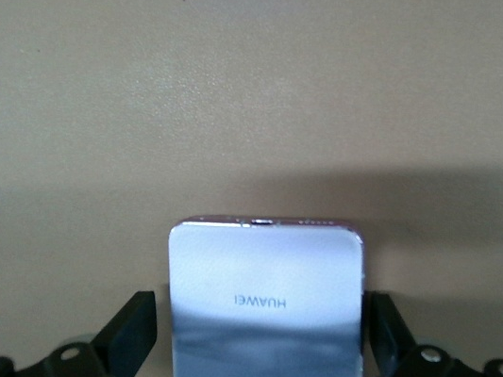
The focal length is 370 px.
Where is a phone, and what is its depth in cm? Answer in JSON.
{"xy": [266, 290], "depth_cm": 13.7}
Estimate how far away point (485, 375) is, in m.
0.096
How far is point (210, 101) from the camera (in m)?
0.154
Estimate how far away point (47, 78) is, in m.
0.163
